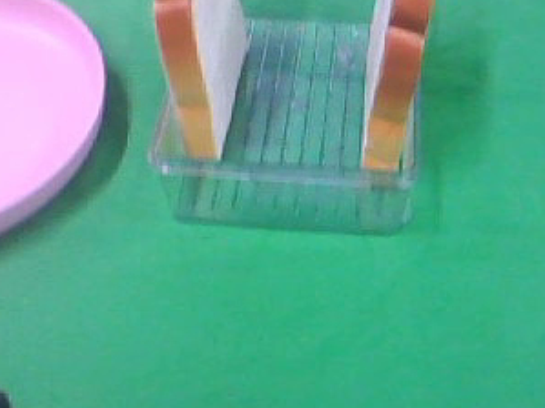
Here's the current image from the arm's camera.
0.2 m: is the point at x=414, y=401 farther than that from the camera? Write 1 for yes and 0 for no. 1
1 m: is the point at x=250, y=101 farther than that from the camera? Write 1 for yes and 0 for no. 0
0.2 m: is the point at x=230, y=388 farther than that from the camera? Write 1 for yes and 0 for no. 1
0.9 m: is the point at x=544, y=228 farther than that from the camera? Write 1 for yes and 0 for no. 0
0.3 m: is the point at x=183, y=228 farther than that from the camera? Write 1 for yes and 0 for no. 1
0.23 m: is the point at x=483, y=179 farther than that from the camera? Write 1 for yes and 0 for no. 1
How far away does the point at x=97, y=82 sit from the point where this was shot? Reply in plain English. Depth: 0.509 m.
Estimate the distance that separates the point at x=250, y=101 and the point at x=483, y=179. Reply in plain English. My estimate is 0.143 m.
